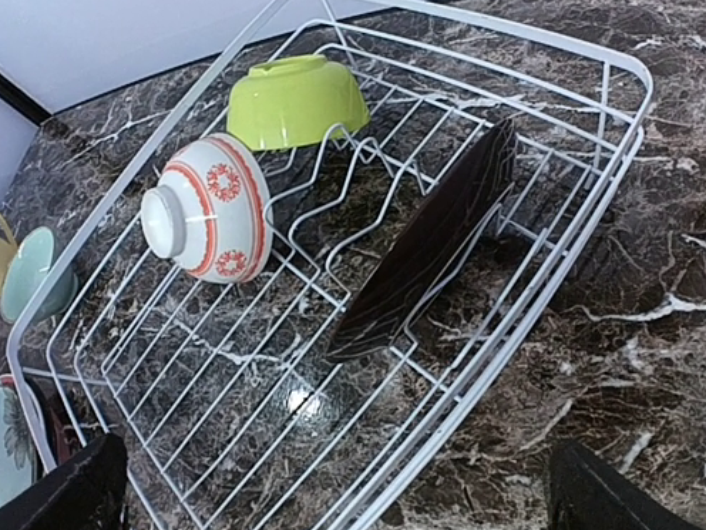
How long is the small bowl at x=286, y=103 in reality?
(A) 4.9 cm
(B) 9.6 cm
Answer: (B) 9.6 cm
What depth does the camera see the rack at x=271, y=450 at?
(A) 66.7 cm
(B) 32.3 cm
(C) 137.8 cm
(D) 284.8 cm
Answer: (B) 32.3 cm
